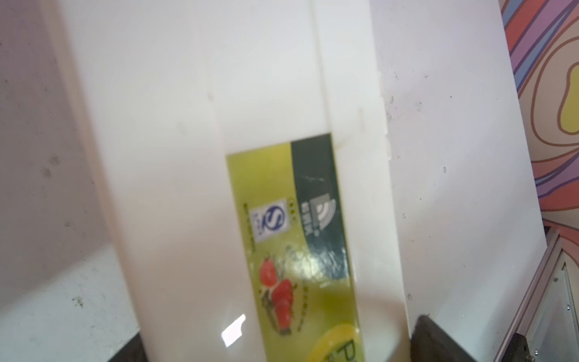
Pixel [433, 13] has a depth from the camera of 26.7 cm.
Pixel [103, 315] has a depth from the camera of 12.5 cm.
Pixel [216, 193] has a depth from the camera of 6.2 cm.
